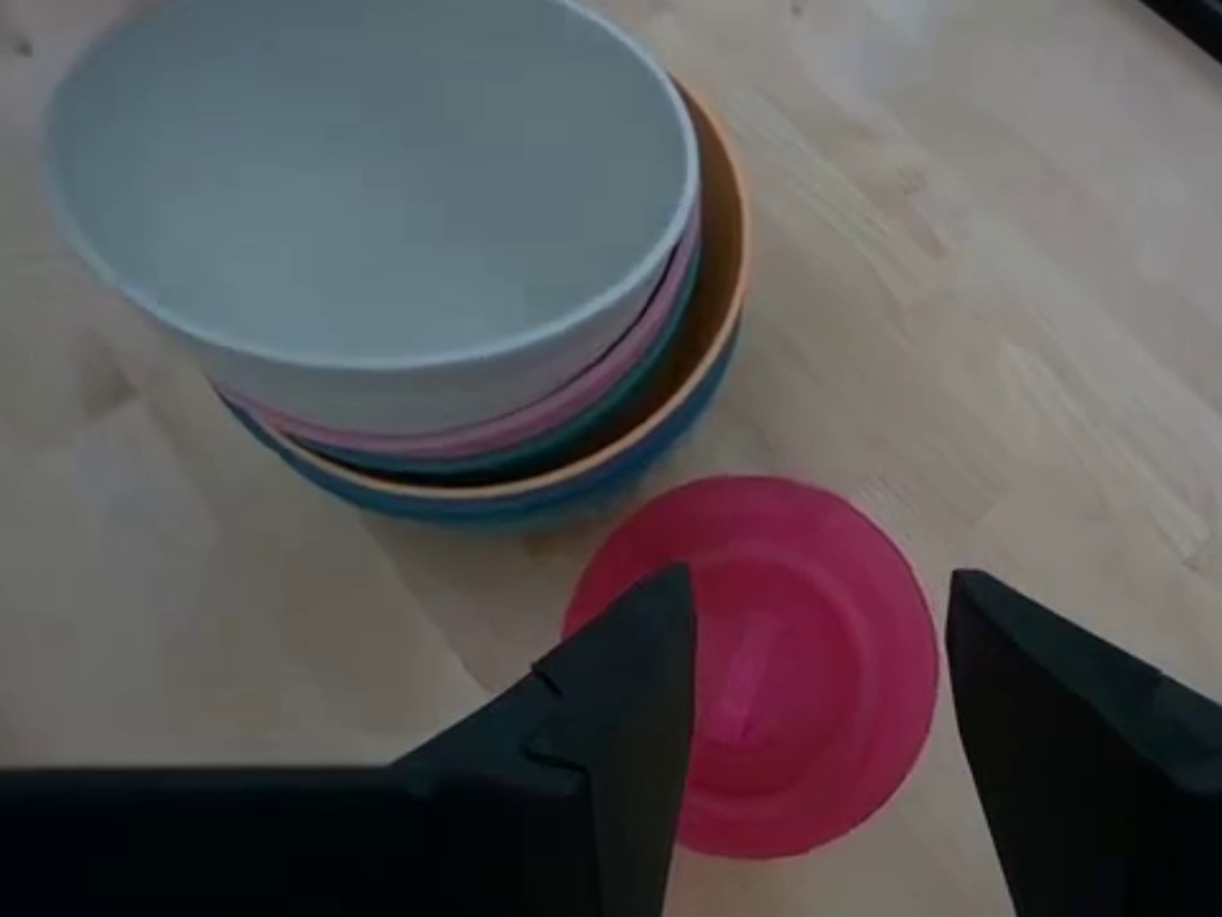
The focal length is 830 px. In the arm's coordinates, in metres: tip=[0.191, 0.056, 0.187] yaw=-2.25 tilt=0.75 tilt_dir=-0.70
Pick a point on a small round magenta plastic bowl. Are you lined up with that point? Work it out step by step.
Small round magenta plastic bowl: pixel (754, 655)
Going straight down, the gripper lands at: (754, 731)
Gap right in the image ≈ 0.001 m
Gap up in the image ≈ 0.026 m
Image right, in the arm's axes = (cos(yaw), sin(yaw)) = (cos(-2.25), sin(-2.25)) = (-0.628, -0.778)
Image up, in the arm's axes = (-sin(yaw), cos(yaw)) = (0.778, -0.628)
Move = gap right * image right + gap up * image up = 0.001 * (-0.628, -0.778) + 0.026 * (0.778, -0.628) = (0.020, -0.017) m
Goal = tip + move = (0.191, 0.056) + (0.020, -0.017) = (0.211, 0.039) m
Length of the move = sqrt(0.020^2 + (-0.017)^2) = 0.026 m
Lined up (within 0.02 m)? 0.026 >= 0.02, so no
